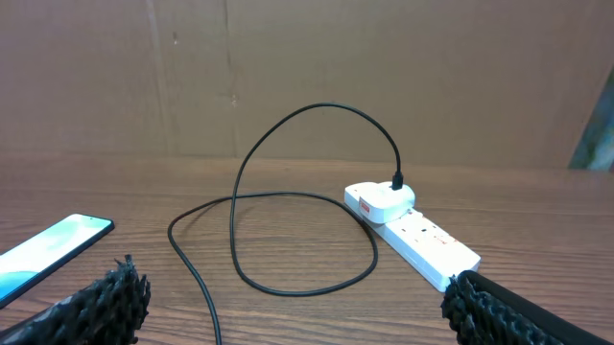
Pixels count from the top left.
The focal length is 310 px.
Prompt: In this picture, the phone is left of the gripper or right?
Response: Left.

